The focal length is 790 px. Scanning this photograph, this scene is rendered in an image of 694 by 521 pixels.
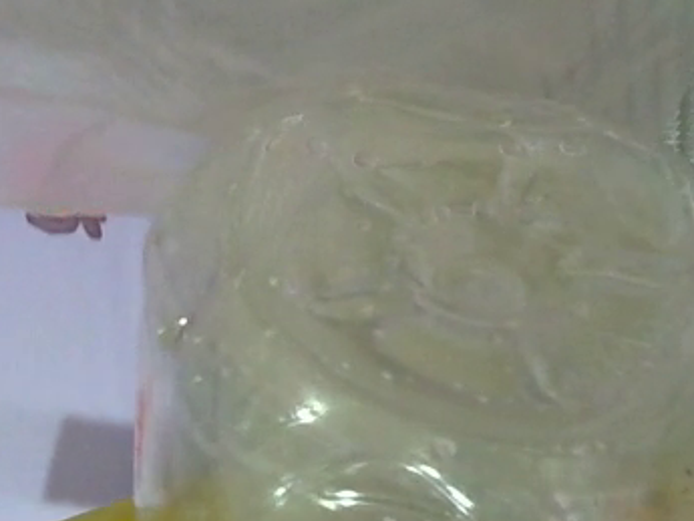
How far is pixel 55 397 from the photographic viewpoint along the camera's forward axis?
728 millimetres

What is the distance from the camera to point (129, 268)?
2.606ft

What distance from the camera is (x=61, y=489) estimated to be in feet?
2.332

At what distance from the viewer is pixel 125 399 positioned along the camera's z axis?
29.92 inches
